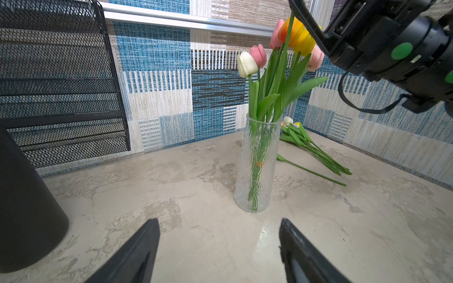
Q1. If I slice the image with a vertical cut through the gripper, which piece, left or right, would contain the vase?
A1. right

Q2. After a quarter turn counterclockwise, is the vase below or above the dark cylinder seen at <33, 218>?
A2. above

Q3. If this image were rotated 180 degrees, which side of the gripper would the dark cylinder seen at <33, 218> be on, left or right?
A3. right

